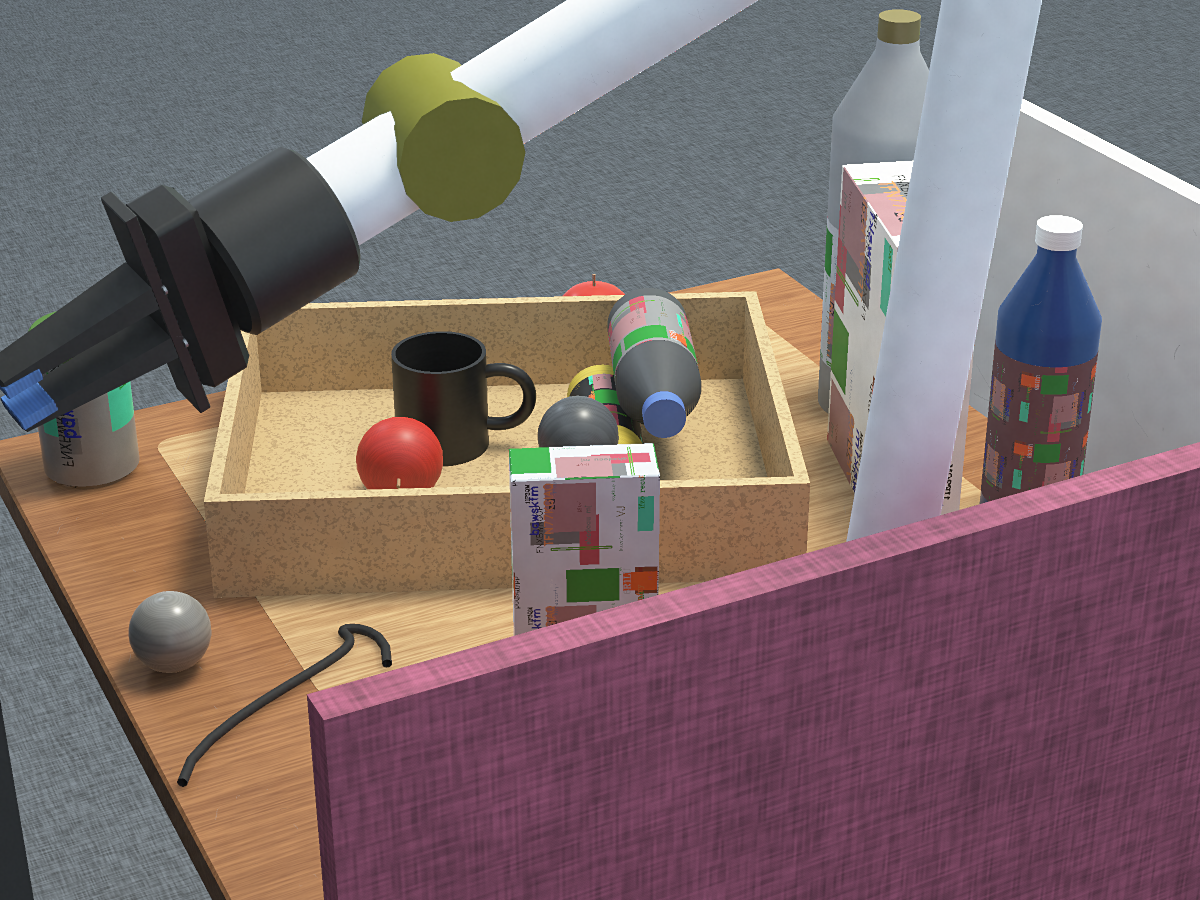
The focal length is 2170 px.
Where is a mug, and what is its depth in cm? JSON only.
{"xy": [453, 391], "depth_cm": 157.9}
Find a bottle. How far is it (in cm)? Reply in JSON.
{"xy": [1042, 369], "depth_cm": 146.3}
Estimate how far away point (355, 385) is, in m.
1.713
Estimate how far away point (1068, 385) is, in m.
1.469
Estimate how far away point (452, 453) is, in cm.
160.3
